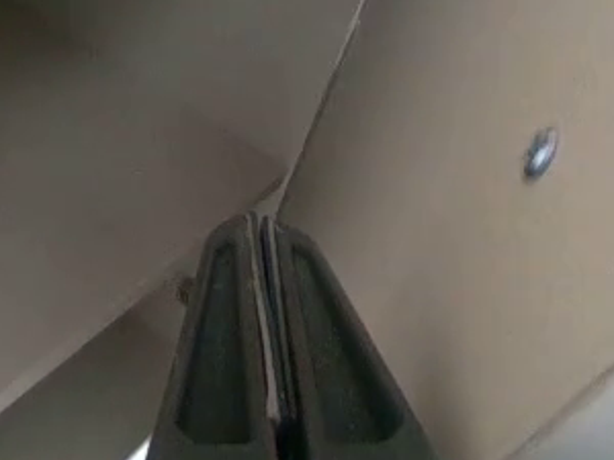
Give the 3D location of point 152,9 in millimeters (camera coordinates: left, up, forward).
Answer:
(114, 162, 487)

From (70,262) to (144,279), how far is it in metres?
0.043

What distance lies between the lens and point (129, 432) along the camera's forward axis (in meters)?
0.602

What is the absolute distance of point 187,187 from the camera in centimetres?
44.6

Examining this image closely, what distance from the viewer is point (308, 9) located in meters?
0.434

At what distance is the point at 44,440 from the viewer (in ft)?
1.850

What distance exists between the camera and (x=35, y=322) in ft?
1.087

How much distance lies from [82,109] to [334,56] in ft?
0.607

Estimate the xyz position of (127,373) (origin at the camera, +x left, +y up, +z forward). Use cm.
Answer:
(18.0, -14.4, 64.4)

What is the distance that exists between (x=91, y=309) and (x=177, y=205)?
10.6cm

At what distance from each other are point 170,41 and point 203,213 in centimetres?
14.7

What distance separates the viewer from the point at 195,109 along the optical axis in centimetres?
51.1

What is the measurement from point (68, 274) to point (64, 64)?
0.220 metres

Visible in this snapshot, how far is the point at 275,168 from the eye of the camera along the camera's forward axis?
1.606ft

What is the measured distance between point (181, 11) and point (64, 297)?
9.27 inches

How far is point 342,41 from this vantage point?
16.85 inches

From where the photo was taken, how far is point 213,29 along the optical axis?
47.4cm

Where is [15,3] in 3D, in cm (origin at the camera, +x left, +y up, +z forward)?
(24.5, 19.2, 54.2)
